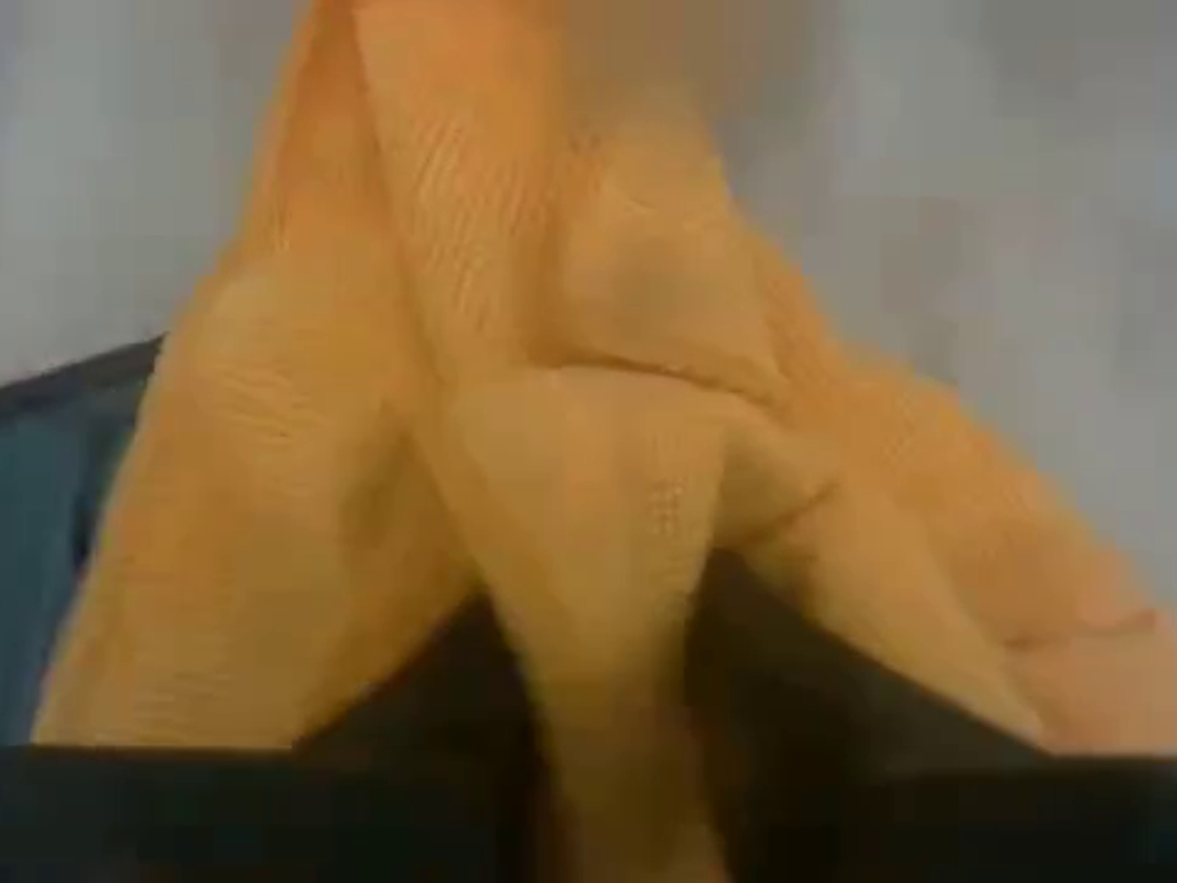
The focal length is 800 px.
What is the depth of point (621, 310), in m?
0.119
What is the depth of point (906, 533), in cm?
11.7
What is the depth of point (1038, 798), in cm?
4.1
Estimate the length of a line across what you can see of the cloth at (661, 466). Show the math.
Physical size: about 15.8 cm
Edges: (171, 338), (1141, 592)
Apparent size = sqrt((1141 - 171)^2 + (592 - 338)^2) = 1003 px
